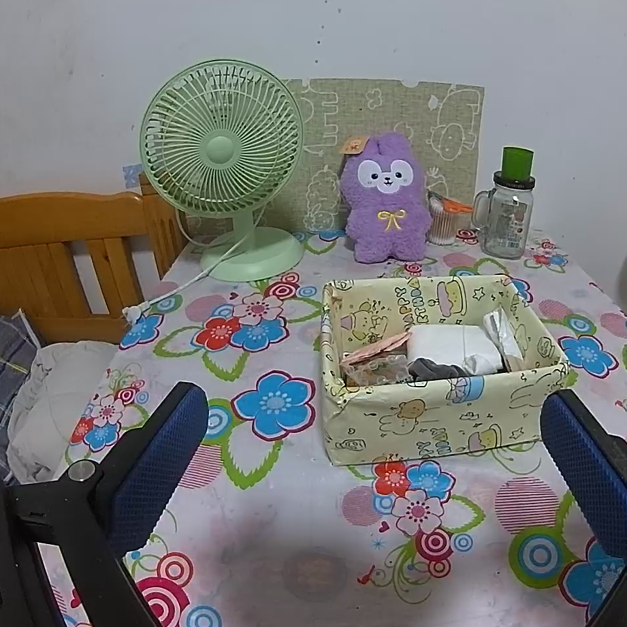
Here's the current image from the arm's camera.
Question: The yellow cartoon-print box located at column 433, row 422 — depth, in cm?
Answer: 28.8 cm

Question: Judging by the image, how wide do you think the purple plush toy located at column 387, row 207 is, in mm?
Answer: 133 mm

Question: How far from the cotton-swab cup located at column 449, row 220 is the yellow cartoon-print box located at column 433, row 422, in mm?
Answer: 457 mm

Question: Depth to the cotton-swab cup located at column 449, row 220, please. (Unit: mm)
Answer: 687 mm

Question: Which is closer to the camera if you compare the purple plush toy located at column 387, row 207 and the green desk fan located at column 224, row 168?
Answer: The green desk fan

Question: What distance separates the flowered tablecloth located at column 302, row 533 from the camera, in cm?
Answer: 25.4 cm

